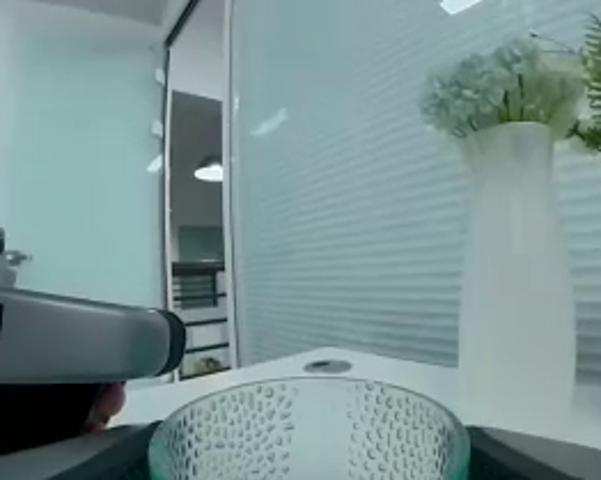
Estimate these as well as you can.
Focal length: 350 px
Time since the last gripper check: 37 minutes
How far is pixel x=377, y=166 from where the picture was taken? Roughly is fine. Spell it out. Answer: six hundred seventy-four millimetres
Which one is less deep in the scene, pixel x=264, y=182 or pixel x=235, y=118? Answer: pixel x=264, y=182
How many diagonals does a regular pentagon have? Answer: A regular pentagon has five diagonals.
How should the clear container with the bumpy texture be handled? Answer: Grip it gently but steadily from its sides and avoid knocking it, since it looks like glass and could break.
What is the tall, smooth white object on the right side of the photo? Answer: It is a vase with pale flowers in it.
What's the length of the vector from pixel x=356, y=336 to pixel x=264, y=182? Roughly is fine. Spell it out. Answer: five hundred twenty-nine millimetres
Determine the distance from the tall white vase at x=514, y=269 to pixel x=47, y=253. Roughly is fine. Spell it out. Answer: two thousand twenty-six millimetres
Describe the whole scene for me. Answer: A clear, textured container sits at the bottom of the view between the dark gripper parts, in front of a white table. A white vase of pale flowers stands on the right, and a grey, rounded piece of equipment reaches in from the left. Behind them are pale bluish glass panels, one with horizontal stripes, and a gap showing another room with a hanging lamp.
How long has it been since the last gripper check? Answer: 37 minutes
